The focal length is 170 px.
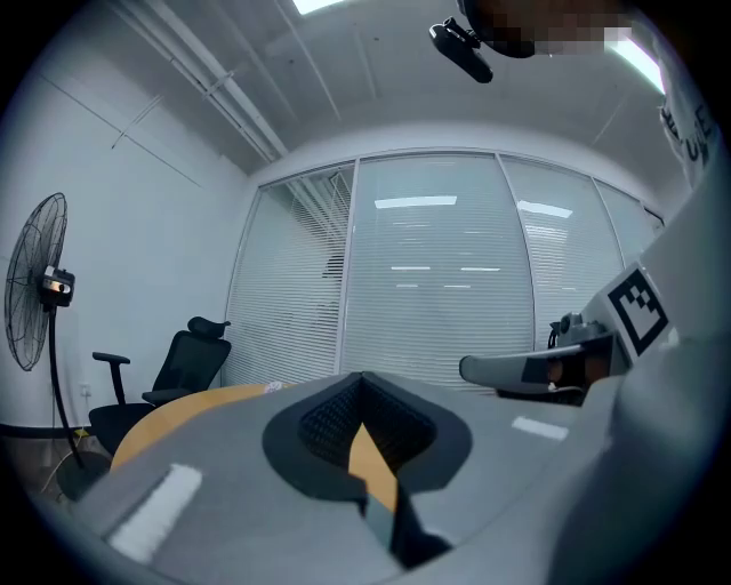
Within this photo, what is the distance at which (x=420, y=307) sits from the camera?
906mm

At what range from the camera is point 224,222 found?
1.372 m

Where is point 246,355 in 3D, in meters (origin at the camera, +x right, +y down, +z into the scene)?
(-0.890, 0.524, 1.144)

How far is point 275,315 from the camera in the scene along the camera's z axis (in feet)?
3.740

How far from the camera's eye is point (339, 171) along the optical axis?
1297 mm

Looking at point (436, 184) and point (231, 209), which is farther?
point (231, 209)

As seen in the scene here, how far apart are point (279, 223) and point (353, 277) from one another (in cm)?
86.8

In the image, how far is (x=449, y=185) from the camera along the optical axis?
3.309ft

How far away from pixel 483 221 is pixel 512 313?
1.909 feet

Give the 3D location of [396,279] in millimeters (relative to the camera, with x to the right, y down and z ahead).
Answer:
(209, -54, 975)

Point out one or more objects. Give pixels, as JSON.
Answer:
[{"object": "standing fan", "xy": [34, 280]}]

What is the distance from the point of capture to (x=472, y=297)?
2.758ft

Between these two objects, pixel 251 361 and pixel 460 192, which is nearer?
pixel 460 192

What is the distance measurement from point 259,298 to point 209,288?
1.782 feet

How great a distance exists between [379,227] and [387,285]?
0.386m

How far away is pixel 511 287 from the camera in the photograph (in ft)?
2.581

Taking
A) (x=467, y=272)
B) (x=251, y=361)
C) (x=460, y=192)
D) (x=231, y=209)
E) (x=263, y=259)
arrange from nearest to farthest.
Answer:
(x=467, y=272)
(x=460, y=192)
(x=251, y=361)
(x=263, y=259)
(x=231, y=209)

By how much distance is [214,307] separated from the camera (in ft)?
4.037
